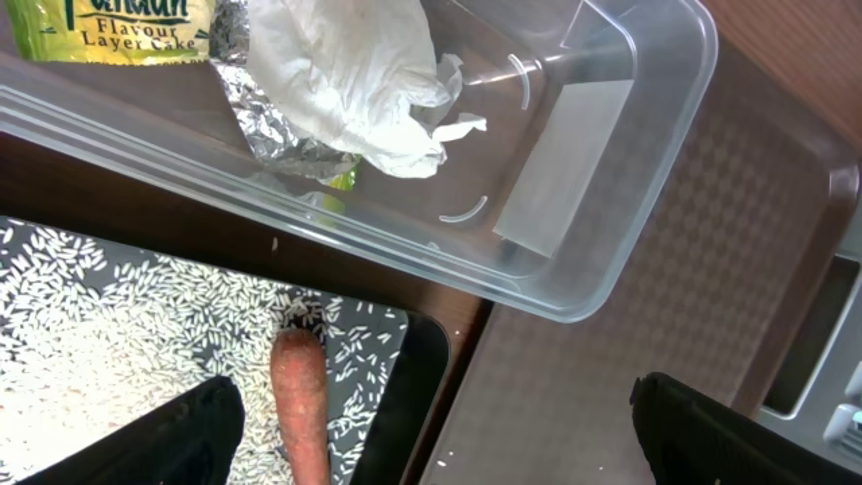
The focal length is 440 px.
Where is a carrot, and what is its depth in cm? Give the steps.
Location: (298, 359)
Opposite edges: (276, 408), (326, 406)
Apparent size = sqrt((326 - 276)^2 + (408 - 406)^2) = 50 px
Real size ≈ 2.4 cm
Depth = focal length * real size / apparent size = 440 * 2.4 / 50 = 21.1 cm
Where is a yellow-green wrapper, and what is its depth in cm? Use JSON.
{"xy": [127, 33], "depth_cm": 17.1}
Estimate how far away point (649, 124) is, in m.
0.182
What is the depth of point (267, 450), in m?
0.242
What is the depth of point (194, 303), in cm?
21.3
